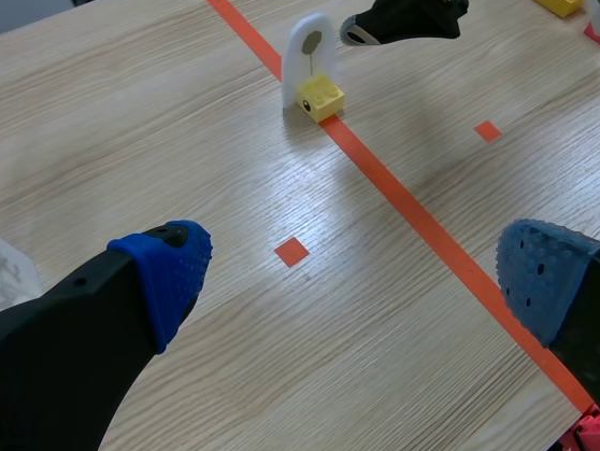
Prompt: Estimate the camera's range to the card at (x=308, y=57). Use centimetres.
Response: 35.6 centimetres.

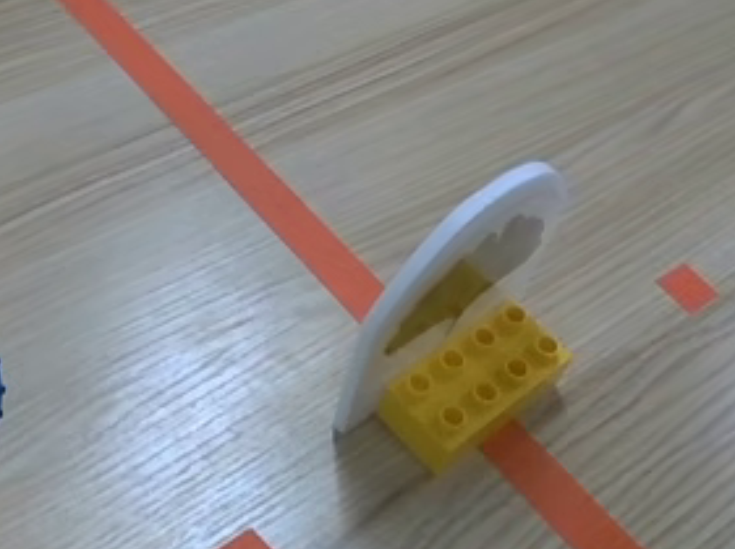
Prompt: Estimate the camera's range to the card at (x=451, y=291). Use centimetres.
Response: 32.6 centimetres.

